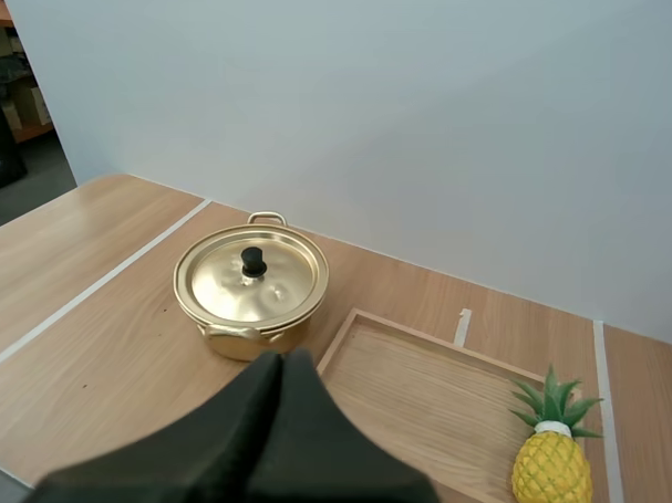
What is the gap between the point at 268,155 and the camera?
630 millimetres

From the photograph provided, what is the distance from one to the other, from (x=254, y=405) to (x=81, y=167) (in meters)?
0.903

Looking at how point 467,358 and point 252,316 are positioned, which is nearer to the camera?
point 252,316

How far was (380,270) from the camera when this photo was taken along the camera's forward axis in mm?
619

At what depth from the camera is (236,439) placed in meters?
0.067

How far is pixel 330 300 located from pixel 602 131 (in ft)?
1.186

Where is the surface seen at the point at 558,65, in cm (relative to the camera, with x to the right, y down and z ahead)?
(22.2, -18.5, 42.5)

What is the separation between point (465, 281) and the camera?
61.2 cm

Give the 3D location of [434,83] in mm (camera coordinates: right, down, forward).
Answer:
(111, -189, 481)

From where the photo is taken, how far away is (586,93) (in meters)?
0.429

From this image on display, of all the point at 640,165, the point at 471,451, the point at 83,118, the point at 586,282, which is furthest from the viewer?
the point at 83,118

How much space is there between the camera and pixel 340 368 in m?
0.466

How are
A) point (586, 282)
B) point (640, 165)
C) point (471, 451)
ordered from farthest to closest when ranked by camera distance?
point (586, 282), point (640, 165), point (471, 451)

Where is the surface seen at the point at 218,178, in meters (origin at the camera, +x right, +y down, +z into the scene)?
(-0.191, -0.119, 0.697)

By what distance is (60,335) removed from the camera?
18.98 inches

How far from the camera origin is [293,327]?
45.2cm

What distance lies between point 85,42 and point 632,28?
70.8 cm

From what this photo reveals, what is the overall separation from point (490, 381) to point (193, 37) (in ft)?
1.868

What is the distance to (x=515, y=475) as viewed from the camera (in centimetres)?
35.5

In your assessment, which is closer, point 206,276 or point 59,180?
point 206,276

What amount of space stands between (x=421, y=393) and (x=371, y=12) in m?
0.413

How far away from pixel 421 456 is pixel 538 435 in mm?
104
